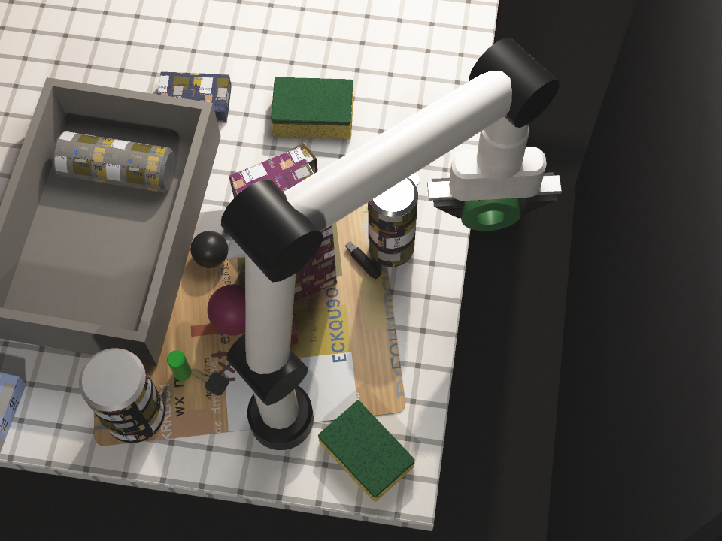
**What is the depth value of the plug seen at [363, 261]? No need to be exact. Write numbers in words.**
Four feet.

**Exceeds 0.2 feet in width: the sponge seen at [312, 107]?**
Yes.

